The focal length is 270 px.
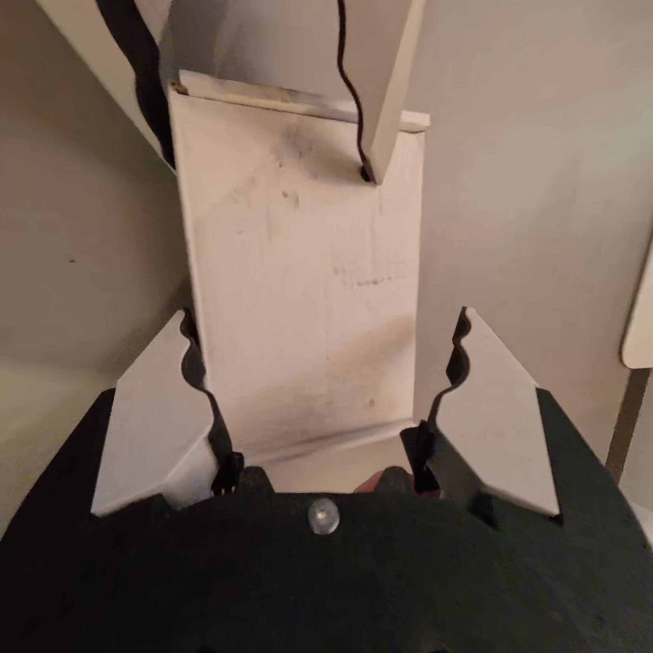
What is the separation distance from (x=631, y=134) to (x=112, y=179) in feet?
1.33

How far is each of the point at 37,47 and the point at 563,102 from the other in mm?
327

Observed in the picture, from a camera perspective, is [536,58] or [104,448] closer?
[104,448]

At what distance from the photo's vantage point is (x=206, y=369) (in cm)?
11.2

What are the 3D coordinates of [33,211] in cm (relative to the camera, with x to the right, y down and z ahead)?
(-13.4, -5.3, 12.5)

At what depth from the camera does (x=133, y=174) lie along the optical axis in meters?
0.14

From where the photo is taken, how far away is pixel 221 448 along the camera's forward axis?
7.1cm

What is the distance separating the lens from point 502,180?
0.21m

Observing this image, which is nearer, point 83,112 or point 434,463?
point 434,463

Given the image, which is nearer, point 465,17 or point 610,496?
point 610,496

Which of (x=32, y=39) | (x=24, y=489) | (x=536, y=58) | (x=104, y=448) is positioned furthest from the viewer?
(x=536, y=58)

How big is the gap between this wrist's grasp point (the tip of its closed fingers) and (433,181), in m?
0.12

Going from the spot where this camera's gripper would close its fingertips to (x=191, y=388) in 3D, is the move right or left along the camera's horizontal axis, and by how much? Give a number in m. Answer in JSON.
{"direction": "left", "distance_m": 0.040}

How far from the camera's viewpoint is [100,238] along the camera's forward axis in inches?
5.32

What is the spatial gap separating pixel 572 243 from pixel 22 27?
1.231 feet

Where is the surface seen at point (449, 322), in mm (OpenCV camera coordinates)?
(99, -3, 219)

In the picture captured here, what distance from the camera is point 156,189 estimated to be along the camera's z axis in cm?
13.9

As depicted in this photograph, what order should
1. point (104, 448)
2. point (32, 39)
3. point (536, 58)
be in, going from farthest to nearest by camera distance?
point (536, 58) > point (32, 39) > point (104, 448)

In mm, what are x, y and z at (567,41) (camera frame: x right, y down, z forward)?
(178, -211, 203)

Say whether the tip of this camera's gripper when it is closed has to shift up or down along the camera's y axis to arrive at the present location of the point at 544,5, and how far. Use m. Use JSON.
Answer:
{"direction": "up", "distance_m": 0.209}

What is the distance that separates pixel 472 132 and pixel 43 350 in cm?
29.1

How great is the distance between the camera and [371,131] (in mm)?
94

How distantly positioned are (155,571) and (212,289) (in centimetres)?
8.7

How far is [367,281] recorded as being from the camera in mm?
131

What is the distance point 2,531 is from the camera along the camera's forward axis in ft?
0.47

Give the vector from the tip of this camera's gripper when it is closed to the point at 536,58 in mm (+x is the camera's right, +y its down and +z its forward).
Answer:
(151, -178, 45)

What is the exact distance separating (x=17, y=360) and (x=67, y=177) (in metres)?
0.09
